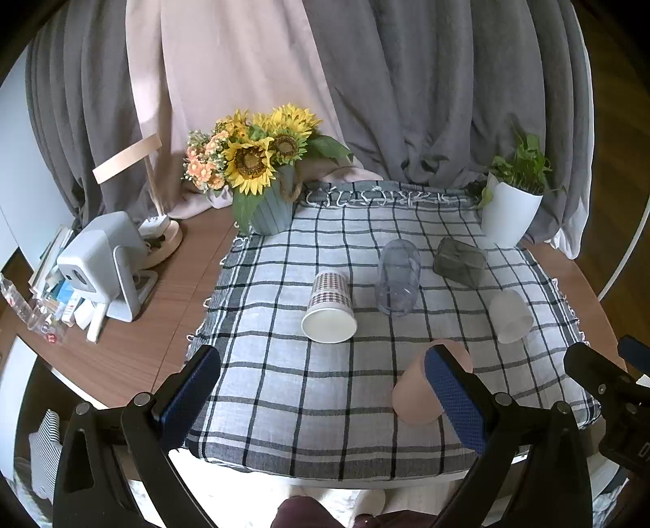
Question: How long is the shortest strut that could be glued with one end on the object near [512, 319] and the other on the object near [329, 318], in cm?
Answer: 20.8

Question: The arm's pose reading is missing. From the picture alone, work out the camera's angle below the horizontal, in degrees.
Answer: 42

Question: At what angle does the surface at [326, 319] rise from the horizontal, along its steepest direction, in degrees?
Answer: 82

